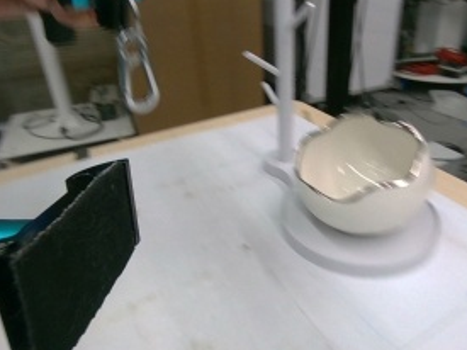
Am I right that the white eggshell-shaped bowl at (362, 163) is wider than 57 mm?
Yes.
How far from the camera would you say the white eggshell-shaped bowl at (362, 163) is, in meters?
Its depth is about 0.413 m.
